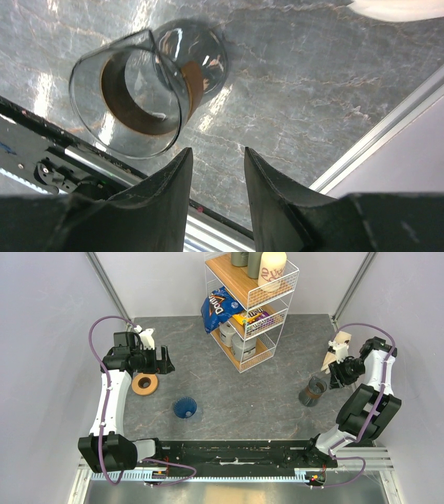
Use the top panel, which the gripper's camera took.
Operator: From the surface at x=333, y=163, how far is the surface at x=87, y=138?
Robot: 0.335 meters
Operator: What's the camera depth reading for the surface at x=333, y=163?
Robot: 0.275 meters
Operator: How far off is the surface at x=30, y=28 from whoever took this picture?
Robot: 0.261 meters
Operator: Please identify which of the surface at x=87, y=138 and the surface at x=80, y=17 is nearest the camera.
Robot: the surface at x=80, y=17
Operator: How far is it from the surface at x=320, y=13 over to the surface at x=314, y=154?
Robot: 0.155 meters
